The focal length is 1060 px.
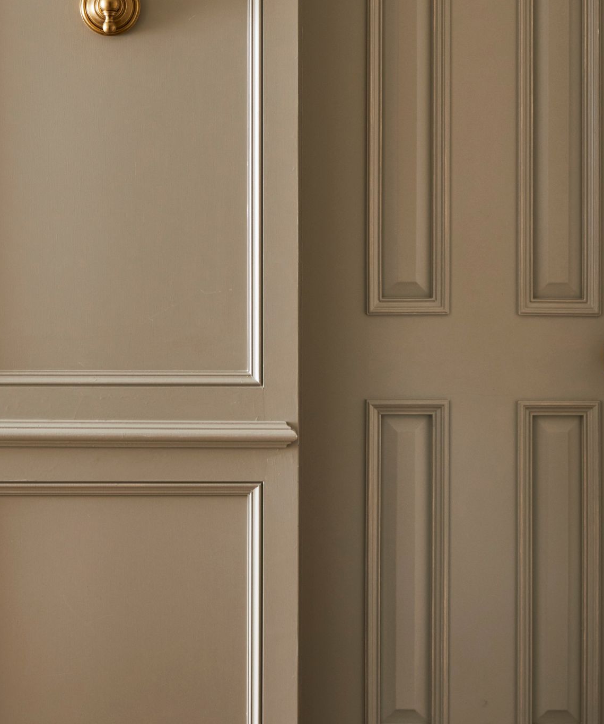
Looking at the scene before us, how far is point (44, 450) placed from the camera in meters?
2.17

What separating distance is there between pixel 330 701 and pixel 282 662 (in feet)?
0.76

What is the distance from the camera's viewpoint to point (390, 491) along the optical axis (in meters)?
2.41

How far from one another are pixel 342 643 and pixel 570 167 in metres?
1.17

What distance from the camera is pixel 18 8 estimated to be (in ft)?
6.96

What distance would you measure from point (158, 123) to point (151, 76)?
99mm

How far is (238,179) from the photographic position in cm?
220

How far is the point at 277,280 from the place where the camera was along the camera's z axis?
2.20 meters

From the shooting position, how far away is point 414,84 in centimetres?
234

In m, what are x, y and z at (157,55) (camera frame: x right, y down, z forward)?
(-0.30, -0.64, 2.16)

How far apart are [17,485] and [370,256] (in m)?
0.91

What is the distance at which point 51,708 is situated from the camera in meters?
2.21

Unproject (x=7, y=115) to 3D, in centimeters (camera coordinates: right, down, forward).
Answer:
(-61, -51, 213)

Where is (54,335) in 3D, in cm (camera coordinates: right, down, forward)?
(-51, -5, 217)

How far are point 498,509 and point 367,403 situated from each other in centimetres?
38

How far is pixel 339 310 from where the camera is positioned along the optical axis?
2364 millimetres

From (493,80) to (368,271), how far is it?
19.8 inches

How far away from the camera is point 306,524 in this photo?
2.38 metres
